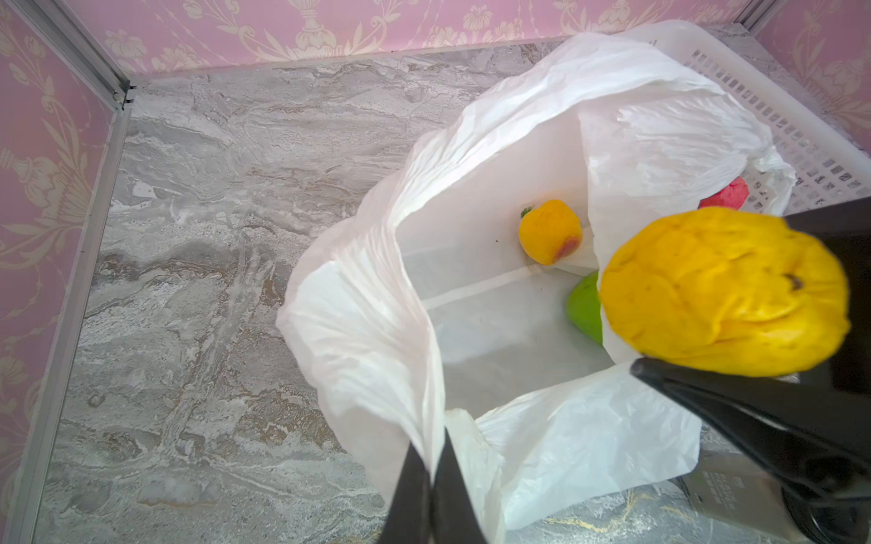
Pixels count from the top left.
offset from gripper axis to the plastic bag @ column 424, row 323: Left: 0.1 centimeters and up: 3.2 centimeters.
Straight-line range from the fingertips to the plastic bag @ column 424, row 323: 3.5 centimeters.
